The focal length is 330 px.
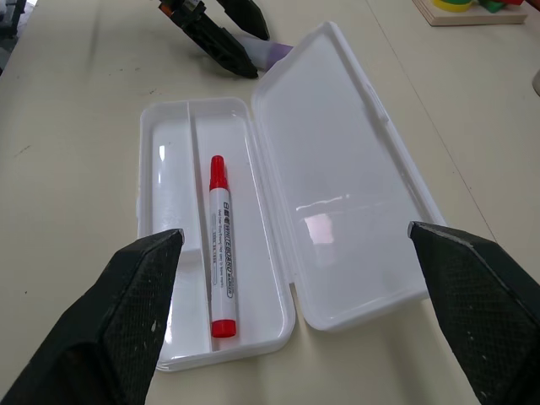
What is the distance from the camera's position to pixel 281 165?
25.3 centimetres

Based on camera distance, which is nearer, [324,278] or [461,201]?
[324,278]

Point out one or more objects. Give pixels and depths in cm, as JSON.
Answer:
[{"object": "red marker", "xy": [220, 245], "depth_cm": 22.2}]

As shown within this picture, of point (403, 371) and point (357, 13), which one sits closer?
point (403, 371)

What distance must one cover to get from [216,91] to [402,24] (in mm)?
266

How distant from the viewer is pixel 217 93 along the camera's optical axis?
1.016 ft

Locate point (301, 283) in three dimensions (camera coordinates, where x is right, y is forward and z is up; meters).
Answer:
(0.024, 0.210, -0.051)

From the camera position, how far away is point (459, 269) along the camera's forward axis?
76 millimetres

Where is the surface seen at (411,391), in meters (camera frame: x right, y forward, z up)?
(0.086, 0.191, -0.111)

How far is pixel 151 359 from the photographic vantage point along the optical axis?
0.073 meters

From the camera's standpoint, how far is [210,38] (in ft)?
0.939

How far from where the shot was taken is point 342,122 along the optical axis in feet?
0.690

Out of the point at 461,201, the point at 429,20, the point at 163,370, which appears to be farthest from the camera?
the point at 429,20

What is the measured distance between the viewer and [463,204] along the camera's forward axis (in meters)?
0.274

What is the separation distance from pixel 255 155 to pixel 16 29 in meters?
0.294

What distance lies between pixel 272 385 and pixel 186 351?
0.054 m

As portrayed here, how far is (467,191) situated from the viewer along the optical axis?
0.923ft

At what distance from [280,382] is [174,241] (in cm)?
13.9
